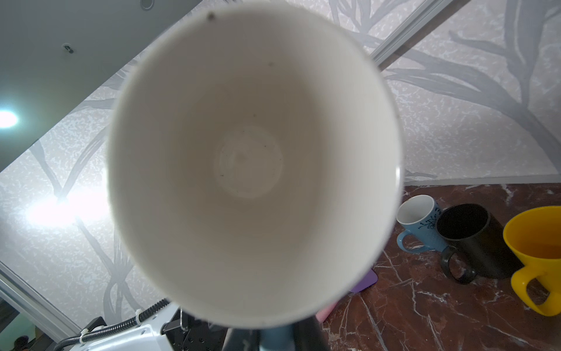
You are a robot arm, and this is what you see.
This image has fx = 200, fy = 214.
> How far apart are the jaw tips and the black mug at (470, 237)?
15.5 in.
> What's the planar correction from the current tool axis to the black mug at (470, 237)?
Right: 12.7 in / down: 5.4 in.
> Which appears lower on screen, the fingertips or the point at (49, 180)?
The fingertips.
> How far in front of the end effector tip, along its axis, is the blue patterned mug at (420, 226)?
10.2 in.
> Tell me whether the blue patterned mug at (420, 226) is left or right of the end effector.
Right.
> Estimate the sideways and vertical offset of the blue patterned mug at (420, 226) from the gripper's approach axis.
Right: 12.3 in / down: 7.2 in.
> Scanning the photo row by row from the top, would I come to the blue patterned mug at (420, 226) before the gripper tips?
Yes.
